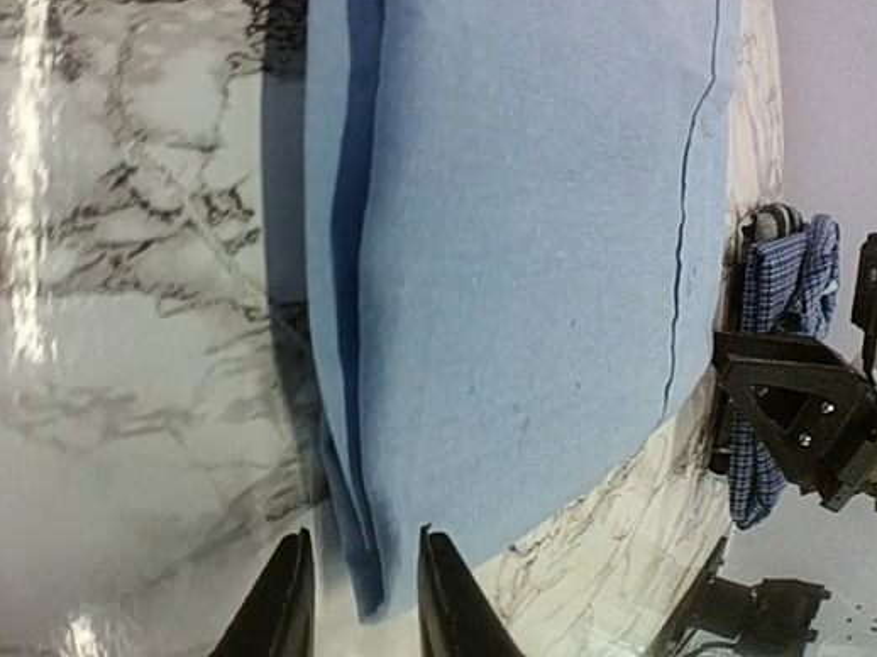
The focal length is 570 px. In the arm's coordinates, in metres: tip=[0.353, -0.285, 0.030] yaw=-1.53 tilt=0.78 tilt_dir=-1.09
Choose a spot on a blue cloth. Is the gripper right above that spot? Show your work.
Blue cloth: at (522, 68)
Where the gripper would land: (291, 509)
Gap right in the picture ≈ 0.048 m
Gap up in the picture ≈ 0.090 m
Picture right, in the arm's axes = (cos(yaw), sin(yaw)) = (cos(-1.53), sin(-1.53)) = (0.041, -0.999)
Picture up, in the arm's axes = (-sin(yaw), cos(yaw)) = (0.999, 0.041)
Move = gap right × picture right + gap up × picture up = 0.048 × (0.041, -0.999) + 0.090 × (0.999, 0.041) = (0.092, -0.044) m
Goal = tip + move = (0.353, -0.285) + (0.092, -0.044) = (0.445, -0.329) m
Distance to move = √(0.092² + (-0.044)²) = 0.102 m
Lined up (within 0.02 m)? 0.102 ≥ 0.02, so no
